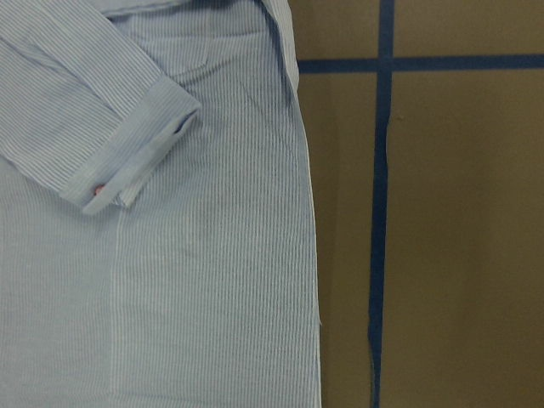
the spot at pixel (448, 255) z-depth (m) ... 0.266
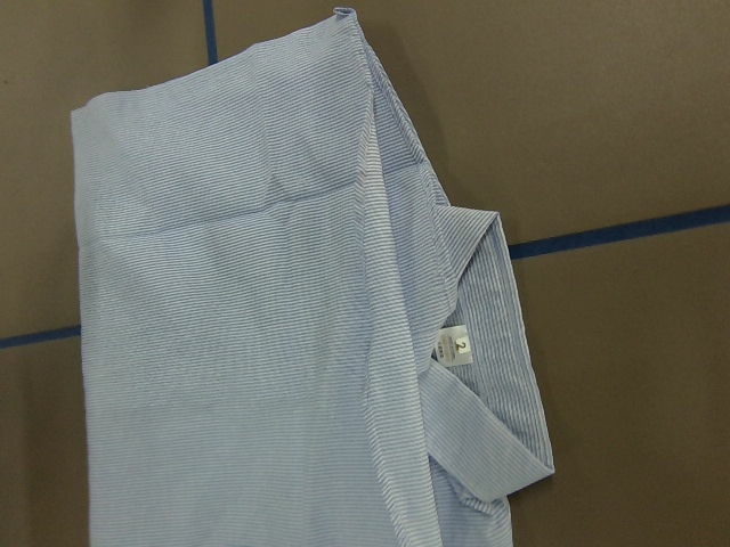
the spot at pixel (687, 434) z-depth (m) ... 0.299
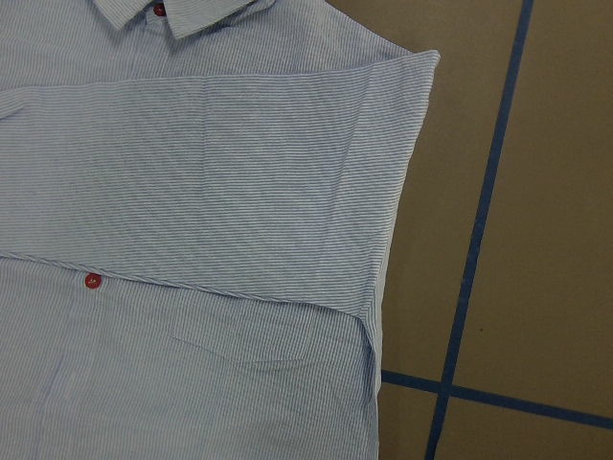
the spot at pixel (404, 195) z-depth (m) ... 0.388
